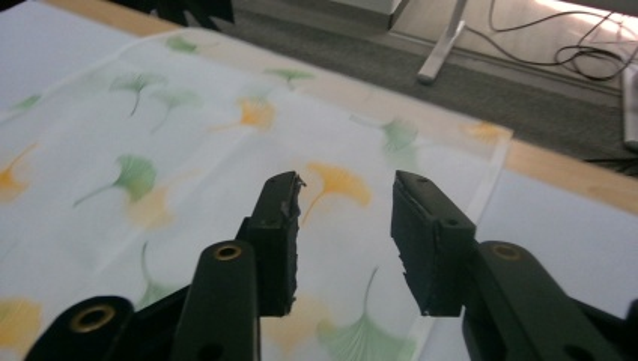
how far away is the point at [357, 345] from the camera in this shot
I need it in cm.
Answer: Roughly 19.6 cm
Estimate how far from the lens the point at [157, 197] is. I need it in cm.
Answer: Roughly 25.5 cm
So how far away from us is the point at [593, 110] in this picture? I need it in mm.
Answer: Roughly 1322 mm
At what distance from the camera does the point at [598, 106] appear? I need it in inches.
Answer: Roughly 52.7 in
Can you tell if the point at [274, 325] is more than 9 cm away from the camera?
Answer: Yep
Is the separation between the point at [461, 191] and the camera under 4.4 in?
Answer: Nope
